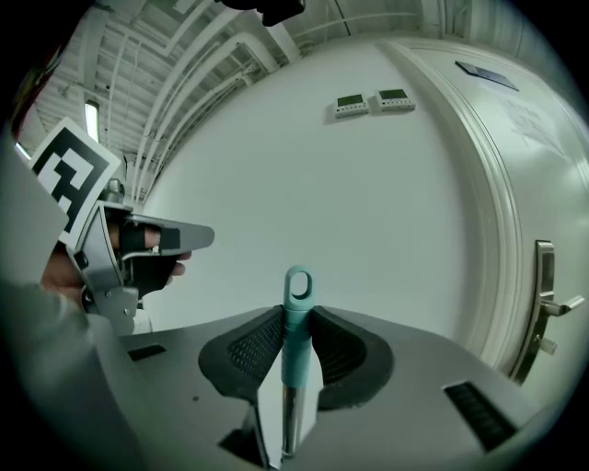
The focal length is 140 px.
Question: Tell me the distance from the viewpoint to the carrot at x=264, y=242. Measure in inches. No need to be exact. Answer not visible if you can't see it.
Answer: not visible

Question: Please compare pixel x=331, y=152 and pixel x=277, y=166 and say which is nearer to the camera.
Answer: pixel x=331, y=152

